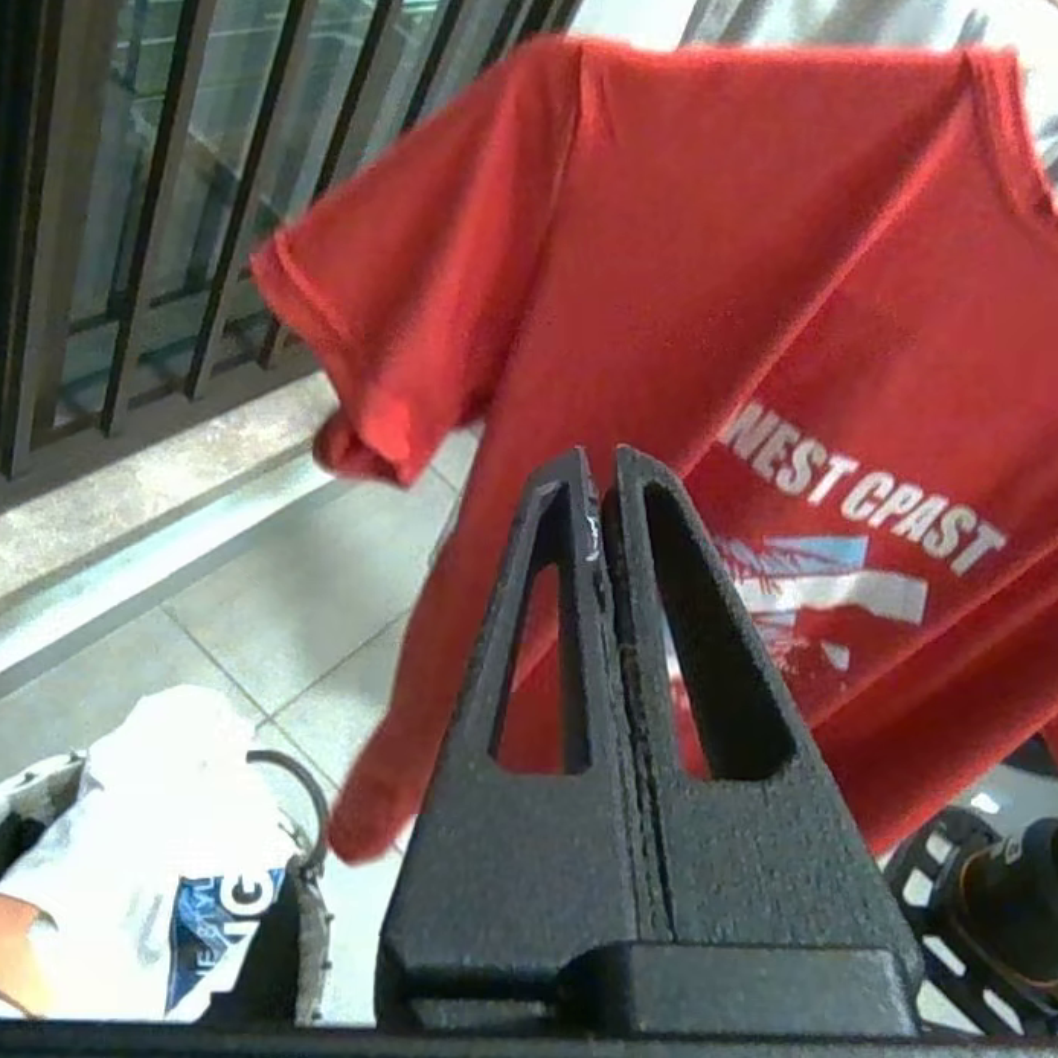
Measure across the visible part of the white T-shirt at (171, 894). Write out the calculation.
Actual size ≈ 20.2 cm
Edges: (60, 816), (242, 944)
Size in the image = √((242 − 60)² + (944 − 816)²) = 223 px
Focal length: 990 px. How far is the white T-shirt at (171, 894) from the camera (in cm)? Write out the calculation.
Distance from the camera = focal length × actual size ÷ size in the image = 990 × 20.2 ÷ 223 = 89.7 cm
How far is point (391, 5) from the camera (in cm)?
108.4
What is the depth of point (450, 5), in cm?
116.6
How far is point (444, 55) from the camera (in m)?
1.213
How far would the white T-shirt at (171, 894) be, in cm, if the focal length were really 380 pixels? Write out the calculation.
Distance from the camera = focal length × actual size ÷ size in the image = 380 × 20.2 ÷ 223 = 34.4 cm
